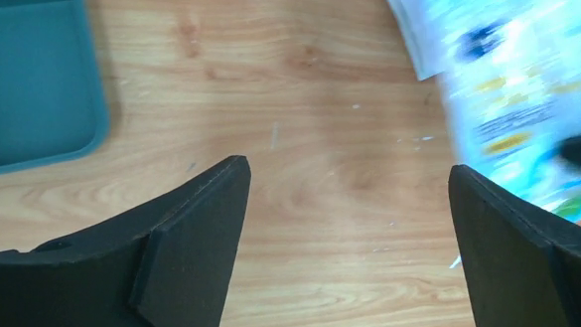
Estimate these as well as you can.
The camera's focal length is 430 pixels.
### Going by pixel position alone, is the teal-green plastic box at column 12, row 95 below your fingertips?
no

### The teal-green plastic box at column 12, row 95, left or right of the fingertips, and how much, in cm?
22.3 cm left

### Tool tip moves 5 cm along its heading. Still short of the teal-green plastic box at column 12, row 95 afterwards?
yes

